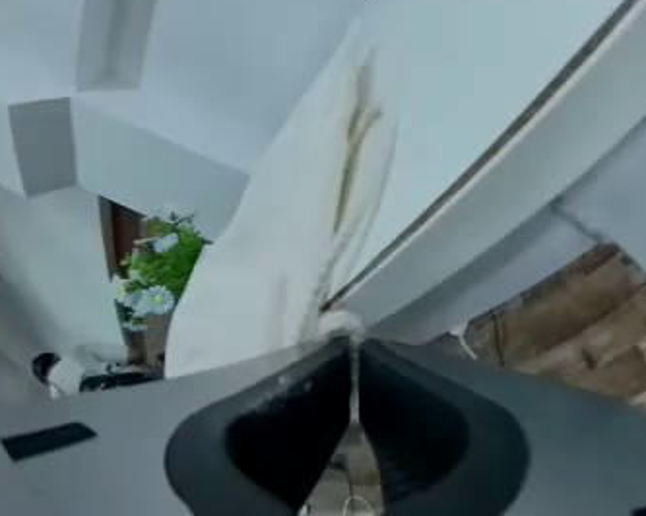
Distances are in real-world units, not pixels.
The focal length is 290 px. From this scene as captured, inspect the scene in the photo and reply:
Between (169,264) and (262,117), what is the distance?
75.6 cm

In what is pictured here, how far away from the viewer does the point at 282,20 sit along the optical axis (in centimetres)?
69.1

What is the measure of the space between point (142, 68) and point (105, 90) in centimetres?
15.2

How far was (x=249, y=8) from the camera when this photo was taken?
66.6 centimetres

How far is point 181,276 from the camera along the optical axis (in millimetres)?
396

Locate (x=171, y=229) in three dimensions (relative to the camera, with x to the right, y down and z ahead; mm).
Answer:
(-222, -35, 409)

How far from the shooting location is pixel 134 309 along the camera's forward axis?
1.185 ft

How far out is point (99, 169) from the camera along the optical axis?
94.8 centimetres

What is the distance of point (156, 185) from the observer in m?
0.984

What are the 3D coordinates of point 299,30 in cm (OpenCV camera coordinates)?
(-8.5, -67.5, 71.1)

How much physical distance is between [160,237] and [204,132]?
0.667 meters

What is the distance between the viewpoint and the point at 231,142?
93.6 cm

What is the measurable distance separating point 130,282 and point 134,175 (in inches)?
31.68

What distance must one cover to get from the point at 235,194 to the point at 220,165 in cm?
12.4

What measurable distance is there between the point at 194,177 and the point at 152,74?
0.415 m

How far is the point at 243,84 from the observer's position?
86.0 centimetres

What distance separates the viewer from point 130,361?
1.392m

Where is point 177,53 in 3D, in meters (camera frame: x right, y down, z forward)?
(-0.509, -0.654, 0.780)
